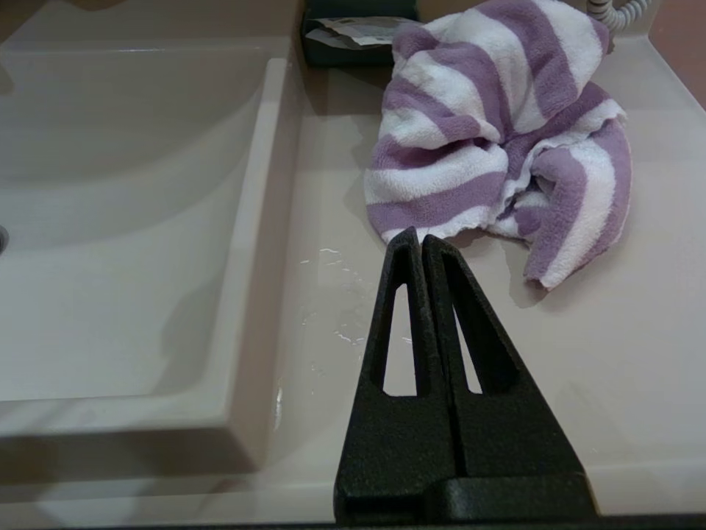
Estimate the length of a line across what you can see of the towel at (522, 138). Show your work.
True size ≈ 16.6 cm
Edges: (382, 110), (630, 161)
Apparent size = sqrt((630 - 382)^2 + (161 - 110)^2) = 253 px
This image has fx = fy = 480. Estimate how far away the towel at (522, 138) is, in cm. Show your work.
Depth = focal length * true size / apparent size = 480 * 16.6 / 253 = 31.5 cm
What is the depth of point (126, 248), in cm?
37.4
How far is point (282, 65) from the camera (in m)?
0.358
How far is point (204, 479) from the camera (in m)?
0.233
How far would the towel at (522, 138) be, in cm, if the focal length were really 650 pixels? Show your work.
Depth = focal length * true size / apparent size = 650 * 16.6 / 253 = 42.6 cm
